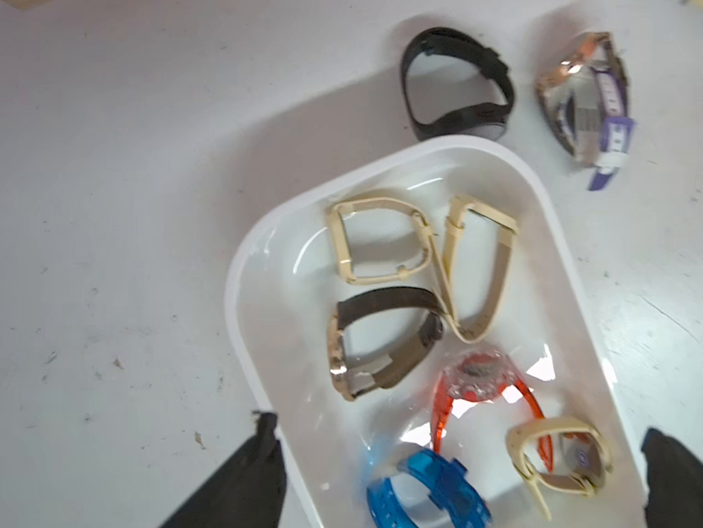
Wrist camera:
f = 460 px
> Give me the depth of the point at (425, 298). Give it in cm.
26.5
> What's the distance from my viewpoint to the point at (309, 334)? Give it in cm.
29.6
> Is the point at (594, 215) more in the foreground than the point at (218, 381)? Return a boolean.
true
